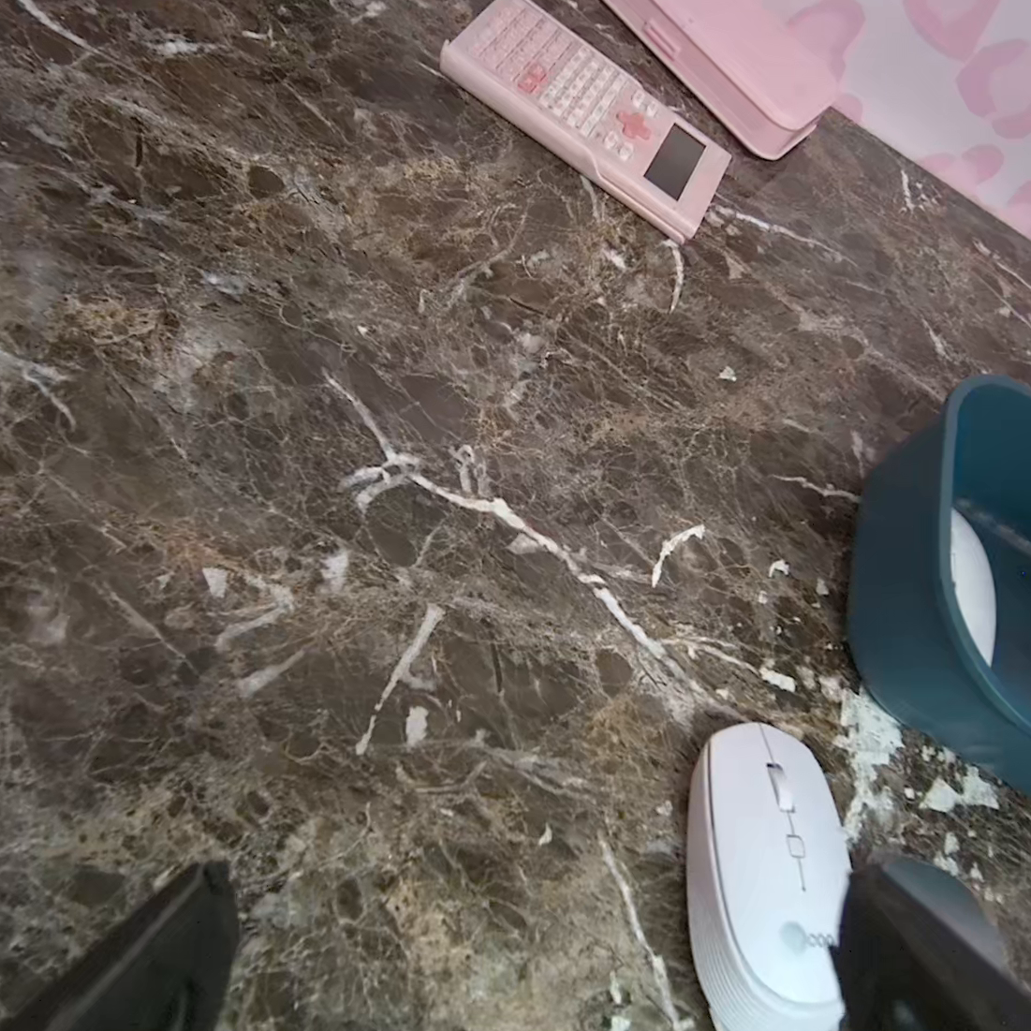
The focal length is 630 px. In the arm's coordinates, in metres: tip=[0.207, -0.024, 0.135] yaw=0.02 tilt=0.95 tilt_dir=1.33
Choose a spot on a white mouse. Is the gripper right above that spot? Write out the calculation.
White mouse: at (766, 893)
Spot straight below the gripper: (400, 874)
Error right in the picture: about 0.117 m
Error up in the picture: about -0.006 m
Picture right, in the arm's axes = (cos(yaw), sin(yaw)) = (cos(0.02), sin(0.02)) = (1.000, 0.020)
Picture up, in the arm's axes = (-sin(yaw), cos(yaw)) = (-0.020, 1.000)
Move = error right * picture right + error up * picture up = 0.117 * (1.000, 0.020) + (-0.006) * (-0.020, 1.000) = (0.117, -0.004) m
Goal = tip + move = (0.207, -0.024) + (0.117, -0.004) = (0.324, -0.028) m
Distance to move = sqrt(0.117^2 + (-0.004)^2) = 0.117 m
Lined up (within 0.02 m)? 0.117 >= 0.02, so no
